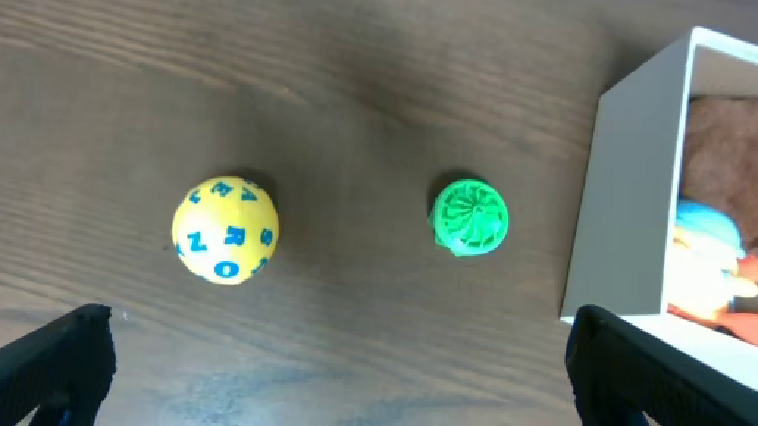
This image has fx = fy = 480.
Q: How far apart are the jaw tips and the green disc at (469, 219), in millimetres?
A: 244 millimetres
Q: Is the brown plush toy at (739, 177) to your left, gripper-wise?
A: nope
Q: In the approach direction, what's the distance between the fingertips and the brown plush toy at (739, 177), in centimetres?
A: 19 centimetres
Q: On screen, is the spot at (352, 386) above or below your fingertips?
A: below
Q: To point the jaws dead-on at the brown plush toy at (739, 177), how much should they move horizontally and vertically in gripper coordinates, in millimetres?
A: right by 252 millimetres, down by 65 millimetres
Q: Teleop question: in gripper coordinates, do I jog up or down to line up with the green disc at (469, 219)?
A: down
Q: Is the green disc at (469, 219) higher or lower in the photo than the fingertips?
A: higher
